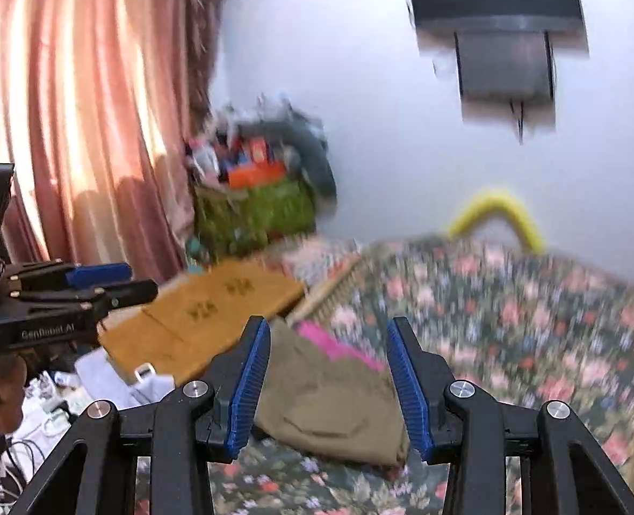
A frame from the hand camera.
What's the depth to the surface at x=309, y=155 (feet)? Roughly is fine. Answer: 5
Please tell me the depth of the surface at x=197, y=85 as seen from the camera. Report lengths in feet. Roughly is fine. Answer: 6
From where this photo was taken, how far away is the surface at x=114, y=198 (feet)? Roughly is fine. Answer: 5
I want to know how far the surface at x=259, y=256 is from the camera. Report lengths in feet. Roughly is fine. Answer: 4
When you look at this photo, can you tell me which of the two, the surface at x=78, y=304 or the surface at x=523, y=158, is positioned farther away from the camera that took it? Answer: surface at x=523, y=158
Can you estimate how far the surface at x=259, y=256 is from the surface at x=121, y=236 (feet)? Roughly is fine. Answer: 3
From the camera, how far is the surface at x=121, y=236 (feet)? Roughly is fine. Answer: 5
